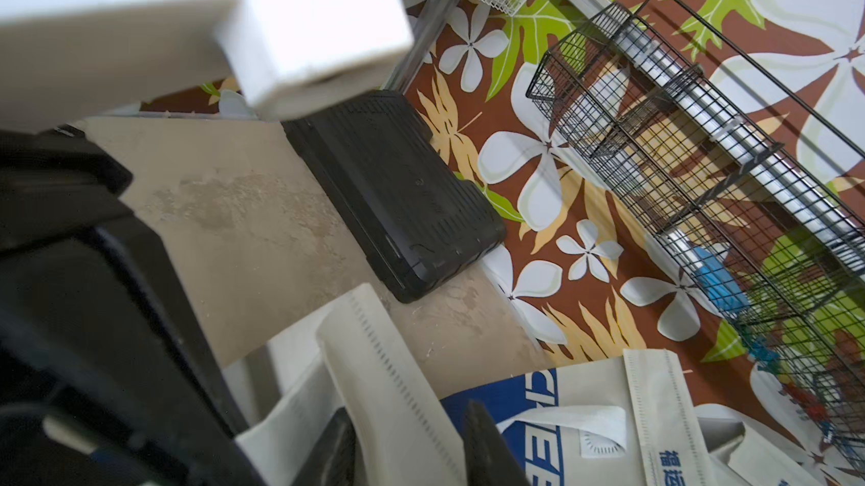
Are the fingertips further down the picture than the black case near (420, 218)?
yes
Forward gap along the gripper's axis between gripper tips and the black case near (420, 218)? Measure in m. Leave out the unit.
0.399
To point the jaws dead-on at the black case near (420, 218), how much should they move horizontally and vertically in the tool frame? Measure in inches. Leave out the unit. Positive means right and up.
(0.7, -5.0)
